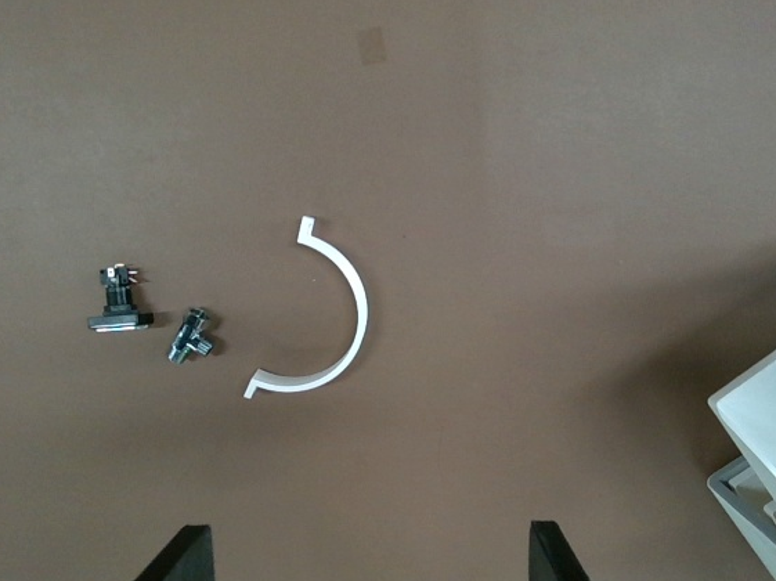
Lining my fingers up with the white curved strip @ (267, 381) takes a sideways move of 5.3 inches to the left.
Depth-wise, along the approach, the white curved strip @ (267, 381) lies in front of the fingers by 15.1 inches.
